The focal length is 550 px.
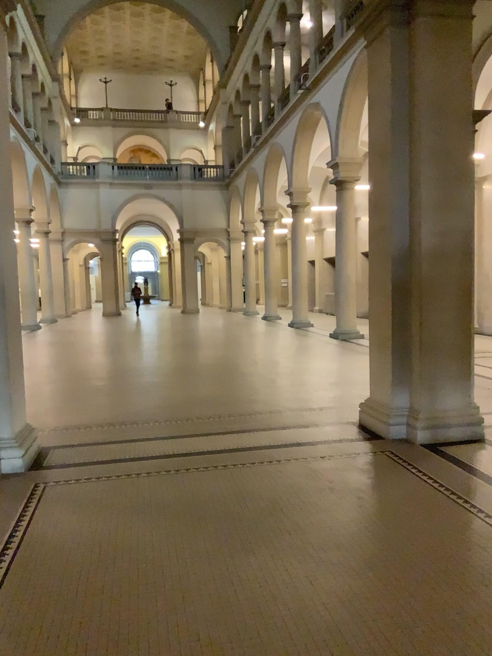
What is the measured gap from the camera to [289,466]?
4.55m

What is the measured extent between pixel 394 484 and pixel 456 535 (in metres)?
0.84

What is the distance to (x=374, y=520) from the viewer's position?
3488 mm

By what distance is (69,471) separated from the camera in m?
4.46

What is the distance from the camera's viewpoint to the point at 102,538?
3336 mm

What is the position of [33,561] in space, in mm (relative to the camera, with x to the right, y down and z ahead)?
(-1193, 1355, 3072)

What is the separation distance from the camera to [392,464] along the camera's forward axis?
452cm

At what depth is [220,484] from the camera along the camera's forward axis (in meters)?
4.20

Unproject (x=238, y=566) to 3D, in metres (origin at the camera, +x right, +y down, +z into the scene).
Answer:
(-0.04, 1.34, 2.97)

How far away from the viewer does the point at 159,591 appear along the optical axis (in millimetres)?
2744

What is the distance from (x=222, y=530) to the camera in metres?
3.41

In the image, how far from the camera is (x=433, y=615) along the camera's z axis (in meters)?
2.49

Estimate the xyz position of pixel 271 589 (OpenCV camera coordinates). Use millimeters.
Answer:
(134, 1350, 2740)

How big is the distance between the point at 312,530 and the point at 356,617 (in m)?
0.89
